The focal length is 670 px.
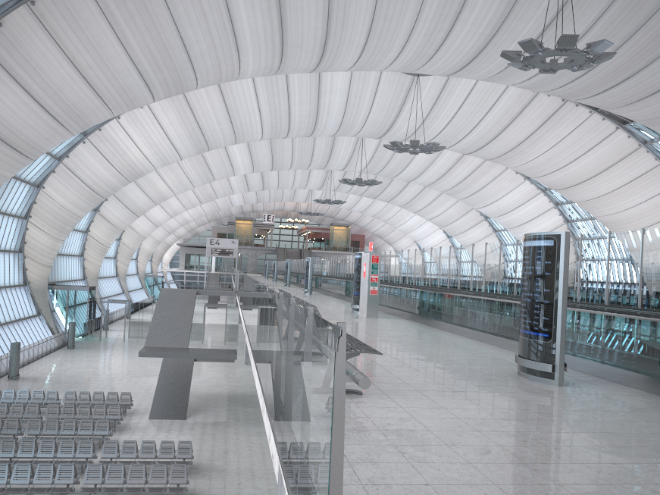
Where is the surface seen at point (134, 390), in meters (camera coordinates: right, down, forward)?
(-9.39, 6.89, 32.34)

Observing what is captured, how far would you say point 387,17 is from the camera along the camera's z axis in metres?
29.0

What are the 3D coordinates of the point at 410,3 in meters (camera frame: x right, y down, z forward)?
(3.37, -10.21, 28.29)

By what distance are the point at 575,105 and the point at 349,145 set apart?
2401cm

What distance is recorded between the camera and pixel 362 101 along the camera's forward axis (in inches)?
1824

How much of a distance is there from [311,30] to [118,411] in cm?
1751

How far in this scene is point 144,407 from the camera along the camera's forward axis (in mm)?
28745

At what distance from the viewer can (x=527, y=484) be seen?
410 cm

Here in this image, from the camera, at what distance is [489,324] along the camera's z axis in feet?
43.3

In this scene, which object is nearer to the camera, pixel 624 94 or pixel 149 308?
pixel 624 94

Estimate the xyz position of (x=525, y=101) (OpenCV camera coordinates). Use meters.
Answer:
(13.34, -9.92, 45.80)

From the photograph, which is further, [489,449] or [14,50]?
[14,50]

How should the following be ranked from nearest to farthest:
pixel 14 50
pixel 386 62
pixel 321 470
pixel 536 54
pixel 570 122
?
1. pixel 321 470
2. pixel 536 54
3. pixel 14 50
4. pixel 386 62
5. pixel 570 122

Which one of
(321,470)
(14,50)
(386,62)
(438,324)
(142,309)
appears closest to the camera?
(321,470)

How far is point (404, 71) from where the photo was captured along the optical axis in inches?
1441

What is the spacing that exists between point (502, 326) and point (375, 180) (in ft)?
156

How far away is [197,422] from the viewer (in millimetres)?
26433

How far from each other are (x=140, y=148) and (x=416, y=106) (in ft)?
62.5

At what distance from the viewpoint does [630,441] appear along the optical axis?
211 inches

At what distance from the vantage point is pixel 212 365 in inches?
1637

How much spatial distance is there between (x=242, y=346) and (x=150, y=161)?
51.9ft

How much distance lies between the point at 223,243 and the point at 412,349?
23.5m
